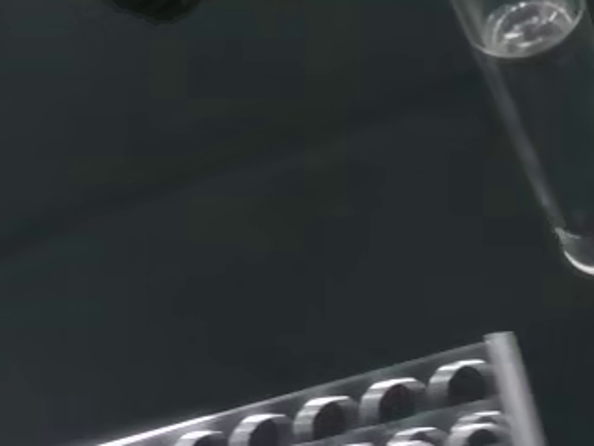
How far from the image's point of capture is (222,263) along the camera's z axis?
54.6 cm

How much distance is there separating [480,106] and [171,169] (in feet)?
0.536

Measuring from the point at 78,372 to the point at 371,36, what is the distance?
240 millimetres

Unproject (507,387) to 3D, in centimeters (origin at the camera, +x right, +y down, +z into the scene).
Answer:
(6.8, 5.4, 38.0)

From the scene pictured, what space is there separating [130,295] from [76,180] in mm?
98

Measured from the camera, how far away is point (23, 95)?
687 millimetres

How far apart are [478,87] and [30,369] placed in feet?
0.850

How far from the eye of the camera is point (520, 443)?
371mm

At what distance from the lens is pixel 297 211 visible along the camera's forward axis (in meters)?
0.551

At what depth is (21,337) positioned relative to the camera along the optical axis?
1.829 ft

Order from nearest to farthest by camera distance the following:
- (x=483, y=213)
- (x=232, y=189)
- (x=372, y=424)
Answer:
(x=372, y=424), (x=483, y=213), (x=232, y=189)

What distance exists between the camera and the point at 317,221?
1.784ft

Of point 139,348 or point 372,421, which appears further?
point 139,348

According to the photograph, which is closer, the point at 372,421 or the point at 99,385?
the point at 372,421

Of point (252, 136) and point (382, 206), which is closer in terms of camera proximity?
point (382, 206)

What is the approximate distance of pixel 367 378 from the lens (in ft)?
1.318

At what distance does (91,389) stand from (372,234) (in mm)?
149

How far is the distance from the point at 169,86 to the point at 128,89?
2.8 cm

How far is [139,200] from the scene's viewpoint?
592mm

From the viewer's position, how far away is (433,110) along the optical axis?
1.856 ft

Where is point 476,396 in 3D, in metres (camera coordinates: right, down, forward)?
(0.060, 0.058, 0.391)

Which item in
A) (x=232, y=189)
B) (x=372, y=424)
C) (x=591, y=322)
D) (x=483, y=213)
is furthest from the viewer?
(x=232, y=189)

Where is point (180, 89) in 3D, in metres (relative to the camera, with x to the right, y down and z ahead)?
(-0.066, -0.076, 0.640)
